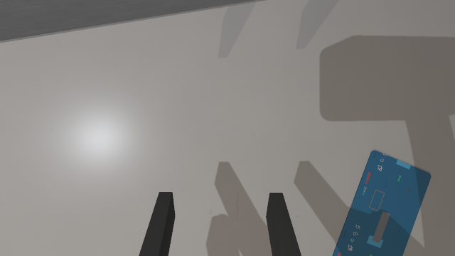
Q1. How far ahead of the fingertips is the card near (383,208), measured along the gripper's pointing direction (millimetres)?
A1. Around 57 mm forward.

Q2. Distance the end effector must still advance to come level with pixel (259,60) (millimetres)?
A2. 103 mm ahead.

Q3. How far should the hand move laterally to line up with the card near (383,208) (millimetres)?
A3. 119 mm right, roughly.

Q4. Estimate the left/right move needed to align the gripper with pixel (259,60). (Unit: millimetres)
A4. 26 mm right, approximately.

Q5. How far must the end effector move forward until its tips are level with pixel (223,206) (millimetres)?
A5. Estimated 48 mm.

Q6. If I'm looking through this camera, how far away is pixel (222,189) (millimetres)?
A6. 186 mm or so.

